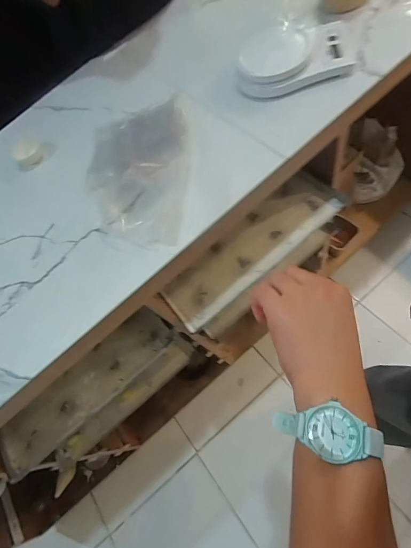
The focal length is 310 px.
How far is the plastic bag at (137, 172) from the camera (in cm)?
54.5
